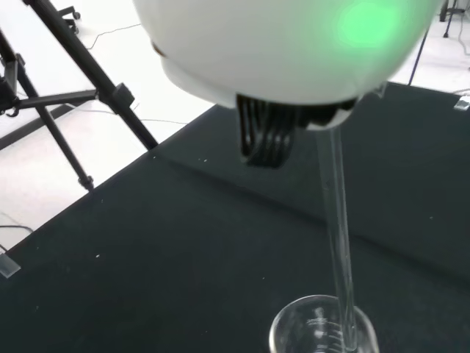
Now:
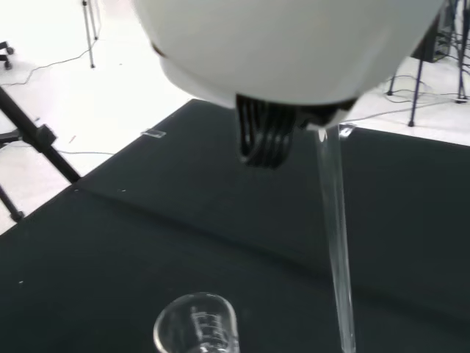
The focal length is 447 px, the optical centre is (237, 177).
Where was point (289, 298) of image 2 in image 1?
[415, 301]
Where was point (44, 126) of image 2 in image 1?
[122, 84]
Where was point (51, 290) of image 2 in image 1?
[132, 266]
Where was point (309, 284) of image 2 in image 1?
[439, 285]
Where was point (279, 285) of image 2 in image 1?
[399, 283]
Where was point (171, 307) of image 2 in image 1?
[288, 306]
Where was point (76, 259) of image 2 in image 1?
[157, 233]
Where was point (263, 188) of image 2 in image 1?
[367, 164]
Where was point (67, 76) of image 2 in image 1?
[132, 42]
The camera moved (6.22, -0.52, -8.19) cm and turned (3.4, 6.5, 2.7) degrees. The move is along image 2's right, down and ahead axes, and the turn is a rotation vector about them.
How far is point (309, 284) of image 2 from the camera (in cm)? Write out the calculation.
Match in image 1: (439, 285)
Lens distortion: small
With the camera's turn undone = (439, 285) rotated by (-3.4, -6.5, -2.7) degrees = (388, 300)
Shift in x = 388 - 309 = 79 px
Pixels from centre = 388 - 237 = 151 px
Depth = (focal length * move right - pixels from centre * move ahead) / shift = (447 * 6.22 - 151 * (-8.19)) / 79 = (2780.34 - (-1236.69)) / 79 = 4017.03 / 79 = 50.8 cm
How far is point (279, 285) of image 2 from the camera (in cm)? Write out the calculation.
Match in image 1: (399, 283)
Lens distortion: small
With the camera's turn undone = (399, 283) rotated by (-3.4, -6.5, -2.7) degrees = (351, 301)
Shift in x = 351 - 279 = 72 px
Pixels from centre = 351 - 237 = 114 px
Depth = (focal length * move right - pixels from centre * move ahead) / shift = (447 * 6.22 - 114 * (-8.19)) / 72 = (2780.34 - (-933.66)) / 72 = 3714 / 72 = 51.6 cm
